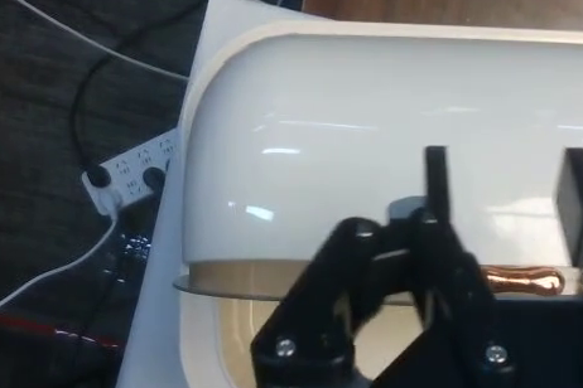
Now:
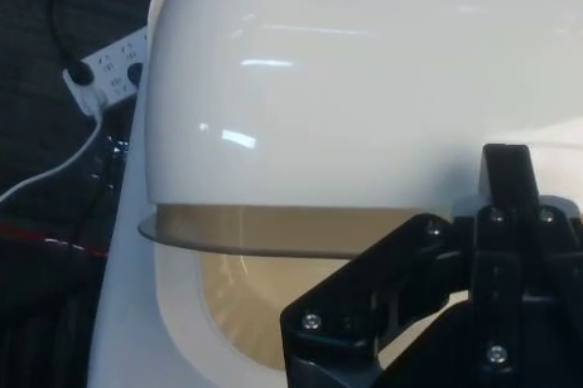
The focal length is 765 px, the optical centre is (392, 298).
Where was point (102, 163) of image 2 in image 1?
[115, 259]
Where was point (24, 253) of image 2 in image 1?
[35, 345]
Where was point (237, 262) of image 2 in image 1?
[248, 327]
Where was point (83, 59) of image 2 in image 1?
[102, 164]
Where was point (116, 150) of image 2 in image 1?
[128, 247]
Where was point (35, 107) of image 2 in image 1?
[54, 208]
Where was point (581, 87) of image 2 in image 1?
[537, 163]
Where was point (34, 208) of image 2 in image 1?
[47, 301]
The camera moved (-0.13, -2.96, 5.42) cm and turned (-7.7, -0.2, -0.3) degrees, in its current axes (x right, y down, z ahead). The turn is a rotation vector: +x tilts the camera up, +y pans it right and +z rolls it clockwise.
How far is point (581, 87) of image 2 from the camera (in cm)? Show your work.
In image 1: (537, 163)
Lens distortion: small
Corrected for the turn = (537, 163) rotated by (7.7, 0.2, 0.3) degrees = (546, 54)
Parallax in x = 546 − 581 = -35 px
Pixels from centre = 546 − 392 = 154 px
Depth = (focal length × move right − pixels from centre × move ahead) / parallax = (765 × (-0.13) − 154 × 5.42) / (-35) = (-99.45 − 834.68) / (-35) = -934.13 / (-35) = 26.7 cm
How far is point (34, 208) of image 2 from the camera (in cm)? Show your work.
In image 1: (47, 301)
Lens distortion: small
Corrected for the turn = (47, 301) rotated by (7.7, 0.2, 0.3) degrees = (47, 196)
Parallax in x = 47 − 34 = 13 px
Pixels from centre = 47 − 392 = -345 px
Depth = (focal length × move right − pixels from centre × move ahead) / parallax = (765 × (-0.13) − (-345) × 5.42) / 13 = (-99.45 − (-1869.9)) / 13 = 1770.45 / 13 = 136.2 cm
